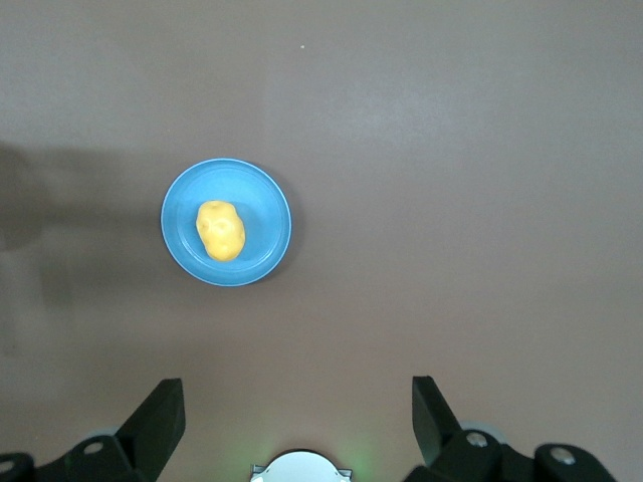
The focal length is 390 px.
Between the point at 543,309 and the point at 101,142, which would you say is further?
the point at 543,309

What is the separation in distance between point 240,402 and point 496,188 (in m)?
0.560

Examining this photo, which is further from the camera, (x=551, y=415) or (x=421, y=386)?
(x=551, y=415)

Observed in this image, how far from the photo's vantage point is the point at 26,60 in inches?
22.02

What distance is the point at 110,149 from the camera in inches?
23.12

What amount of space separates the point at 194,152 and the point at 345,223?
0.838 feet

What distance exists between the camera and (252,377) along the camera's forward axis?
0.671m

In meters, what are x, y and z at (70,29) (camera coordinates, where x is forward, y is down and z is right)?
(0.551, -0.305, -0.362)

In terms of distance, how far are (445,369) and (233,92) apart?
1.859 ft

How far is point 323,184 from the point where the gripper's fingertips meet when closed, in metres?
0.463

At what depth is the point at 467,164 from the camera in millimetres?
597

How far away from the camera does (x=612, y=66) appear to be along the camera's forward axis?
1.862 ft

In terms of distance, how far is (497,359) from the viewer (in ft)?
2.187

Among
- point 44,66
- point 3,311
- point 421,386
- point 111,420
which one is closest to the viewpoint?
point 421,386

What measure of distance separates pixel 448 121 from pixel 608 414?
0.598 m

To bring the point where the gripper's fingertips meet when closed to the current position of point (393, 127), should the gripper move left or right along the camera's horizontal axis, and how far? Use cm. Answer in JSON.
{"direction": "right", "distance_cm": 11.5}

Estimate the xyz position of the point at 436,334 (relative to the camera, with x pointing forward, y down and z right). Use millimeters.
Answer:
(656, 156, 190)

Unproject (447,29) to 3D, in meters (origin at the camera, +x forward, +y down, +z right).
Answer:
(0.556, -0.307, 0.178)

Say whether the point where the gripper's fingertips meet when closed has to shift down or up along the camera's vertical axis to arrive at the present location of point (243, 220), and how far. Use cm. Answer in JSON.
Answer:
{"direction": "up", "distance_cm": 9.4}

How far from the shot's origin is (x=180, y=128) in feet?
1.909

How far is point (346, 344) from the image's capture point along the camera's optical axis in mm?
659

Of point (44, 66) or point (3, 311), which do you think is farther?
point (3, 311)

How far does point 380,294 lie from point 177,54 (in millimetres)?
478

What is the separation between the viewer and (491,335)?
657 mm

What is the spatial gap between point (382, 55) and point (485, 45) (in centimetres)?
15.1

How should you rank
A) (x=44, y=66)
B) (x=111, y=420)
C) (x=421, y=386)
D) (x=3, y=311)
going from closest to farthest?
(x=421, y=386) < (x=44, y=66) < (x=3, y=311) < (x=111, y=420)

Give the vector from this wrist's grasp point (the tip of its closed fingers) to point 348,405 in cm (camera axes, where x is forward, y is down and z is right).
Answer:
(52.0, 22.7, 5.3)
